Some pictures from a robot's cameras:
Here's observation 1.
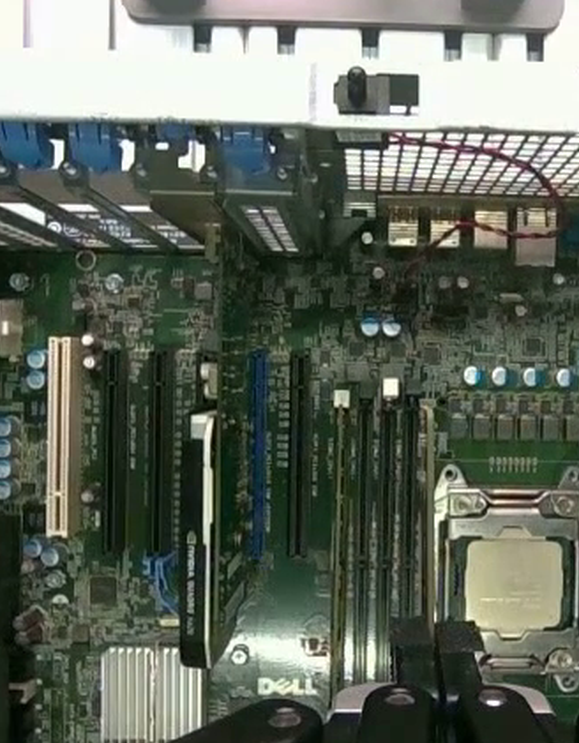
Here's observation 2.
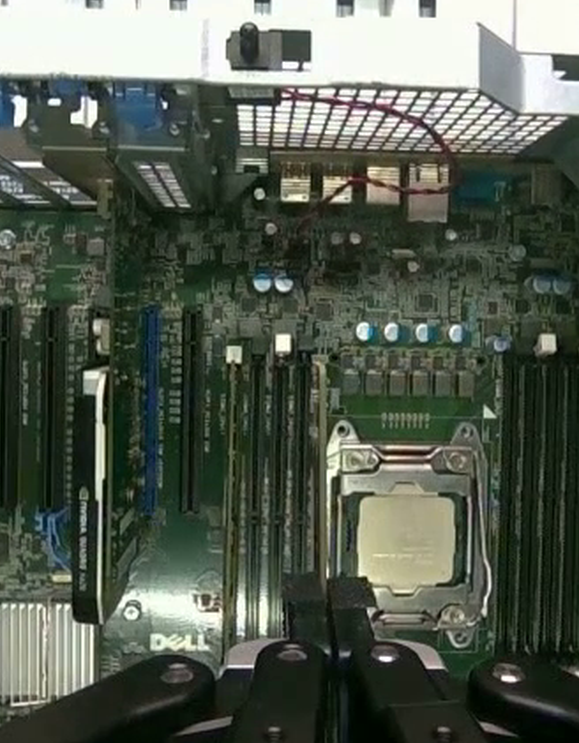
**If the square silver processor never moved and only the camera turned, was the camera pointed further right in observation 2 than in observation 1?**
yes

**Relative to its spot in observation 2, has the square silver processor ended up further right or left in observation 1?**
right

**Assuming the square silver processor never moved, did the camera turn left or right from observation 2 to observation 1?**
left

